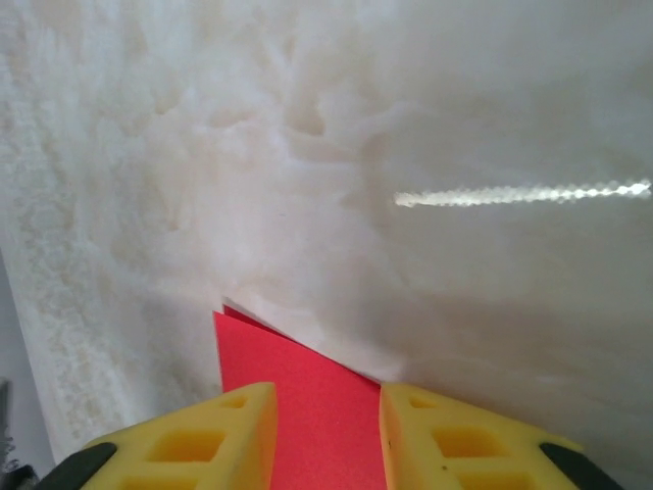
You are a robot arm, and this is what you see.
distance camera the spot at pixel (333,369)
[millimeters] Answer: 112 millimetres from the camera.
Can you tell how far the spot at pixel (252,151) is from the camera in millimeters? Answer: Around 118 millimetres.
Work out how far the spot at pixel (613,266) is from the camera's viewpoint. [millimeters] Answer: Looks like 63 millimetres.
the depth at the spot at pixel (581,363) in millimeters? Answer: Around 69 millimetres.
How much distance lies between the spot at pixel (333,369) and the spot at pixel (613,266), point to point in millimeters? Answer: Somewhere around 72 millimetres.
